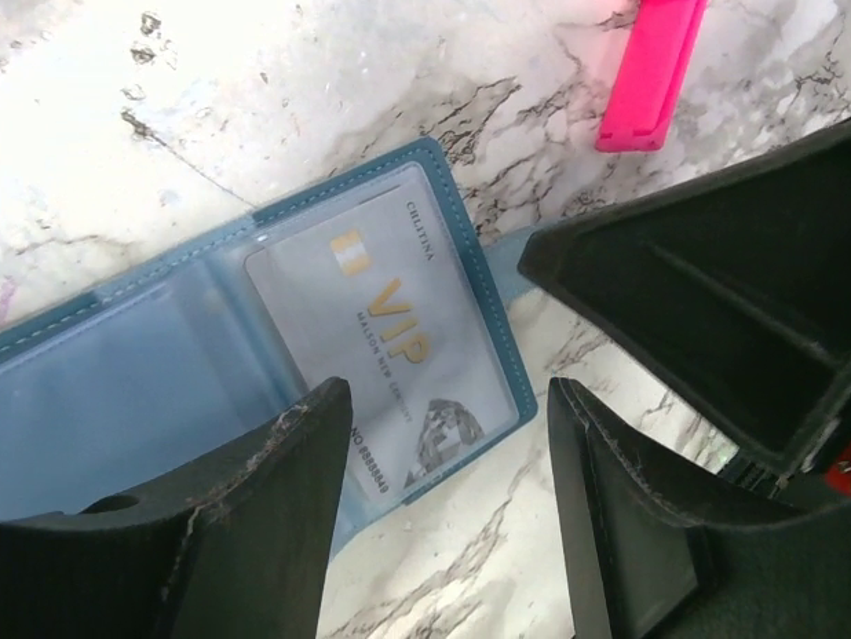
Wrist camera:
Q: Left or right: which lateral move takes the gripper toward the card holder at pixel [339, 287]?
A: left
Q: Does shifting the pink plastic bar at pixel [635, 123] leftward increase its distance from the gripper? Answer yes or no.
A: no
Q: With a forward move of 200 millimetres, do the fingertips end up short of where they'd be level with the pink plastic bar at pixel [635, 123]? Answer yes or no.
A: no
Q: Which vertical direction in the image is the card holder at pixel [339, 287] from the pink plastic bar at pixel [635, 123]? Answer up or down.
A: down
